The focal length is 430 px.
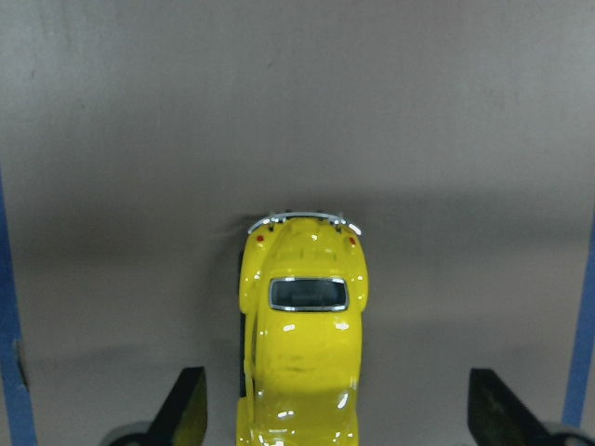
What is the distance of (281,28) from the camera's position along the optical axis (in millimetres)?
144

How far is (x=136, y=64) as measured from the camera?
143 millimetres

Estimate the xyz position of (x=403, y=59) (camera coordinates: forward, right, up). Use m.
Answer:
(0.150, 0.035, 0.057)

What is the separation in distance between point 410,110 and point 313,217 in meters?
0.05

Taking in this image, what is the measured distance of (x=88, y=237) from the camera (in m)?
0.15

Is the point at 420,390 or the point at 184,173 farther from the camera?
the point at 420,390

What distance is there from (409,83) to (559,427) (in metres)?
0.16

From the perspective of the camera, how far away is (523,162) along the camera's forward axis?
0.16 m

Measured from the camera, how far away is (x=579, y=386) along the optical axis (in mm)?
184

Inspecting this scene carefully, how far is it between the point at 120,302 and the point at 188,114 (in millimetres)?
74

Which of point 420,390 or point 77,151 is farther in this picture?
point 420,390

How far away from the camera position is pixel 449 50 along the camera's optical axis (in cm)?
15.0

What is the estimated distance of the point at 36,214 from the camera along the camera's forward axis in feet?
0.50

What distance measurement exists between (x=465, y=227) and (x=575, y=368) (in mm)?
83

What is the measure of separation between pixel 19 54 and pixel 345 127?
0.363ft

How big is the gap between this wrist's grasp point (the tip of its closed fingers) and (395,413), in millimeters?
40

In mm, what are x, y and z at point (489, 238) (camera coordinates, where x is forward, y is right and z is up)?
(166, 73, -6)

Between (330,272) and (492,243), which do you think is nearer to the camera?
(330,272)

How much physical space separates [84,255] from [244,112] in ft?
0.26

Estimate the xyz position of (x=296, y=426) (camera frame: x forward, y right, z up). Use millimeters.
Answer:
(142, -2, -68)

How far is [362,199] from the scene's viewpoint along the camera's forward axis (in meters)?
0.16

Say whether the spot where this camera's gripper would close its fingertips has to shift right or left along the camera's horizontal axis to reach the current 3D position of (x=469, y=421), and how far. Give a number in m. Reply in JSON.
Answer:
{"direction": "right", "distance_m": 0.045}

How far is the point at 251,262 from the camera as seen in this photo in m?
0.14

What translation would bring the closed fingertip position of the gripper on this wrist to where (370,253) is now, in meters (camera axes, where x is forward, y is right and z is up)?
(0.003, 0.014, 0.047)

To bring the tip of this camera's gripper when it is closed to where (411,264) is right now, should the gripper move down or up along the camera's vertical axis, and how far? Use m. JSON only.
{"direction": "up", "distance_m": 0.042}
